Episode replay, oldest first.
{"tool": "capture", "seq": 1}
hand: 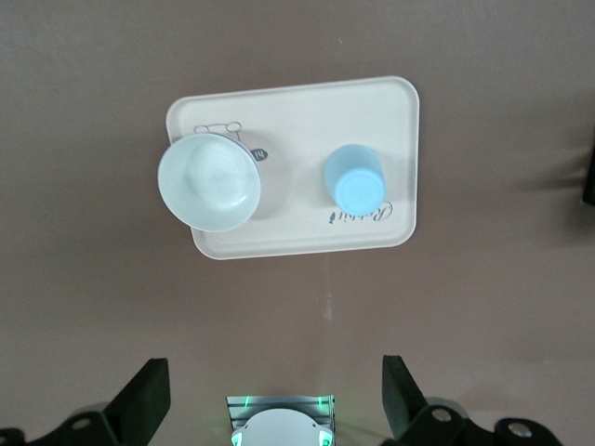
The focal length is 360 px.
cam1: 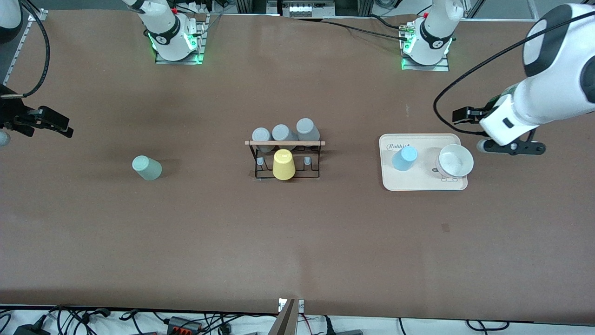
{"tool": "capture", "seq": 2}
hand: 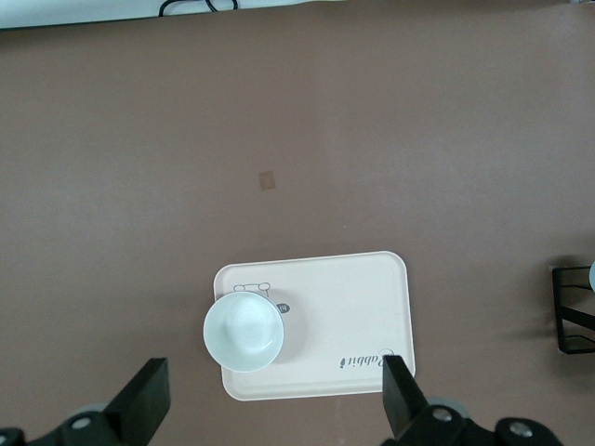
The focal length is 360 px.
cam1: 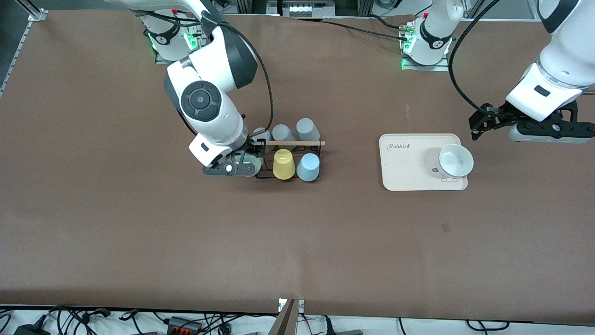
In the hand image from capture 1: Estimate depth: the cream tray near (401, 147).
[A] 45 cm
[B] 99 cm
[A]

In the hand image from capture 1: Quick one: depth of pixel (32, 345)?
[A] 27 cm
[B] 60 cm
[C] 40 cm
[B]

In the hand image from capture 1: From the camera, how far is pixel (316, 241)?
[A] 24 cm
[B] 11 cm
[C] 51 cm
[C]

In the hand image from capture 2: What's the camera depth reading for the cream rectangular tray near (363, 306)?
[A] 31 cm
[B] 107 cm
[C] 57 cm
[C]

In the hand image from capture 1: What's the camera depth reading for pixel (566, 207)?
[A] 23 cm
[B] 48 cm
[B]

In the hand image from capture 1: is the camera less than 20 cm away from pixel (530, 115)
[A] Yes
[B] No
[B]

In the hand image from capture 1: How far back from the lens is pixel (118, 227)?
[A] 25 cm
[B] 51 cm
[B]

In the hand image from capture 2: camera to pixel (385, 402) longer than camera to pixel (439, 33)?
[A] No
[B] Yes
[A]

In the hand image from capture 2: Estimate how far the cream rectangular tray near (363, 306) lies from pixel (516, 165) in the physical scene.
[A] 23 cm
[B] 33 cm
[B]

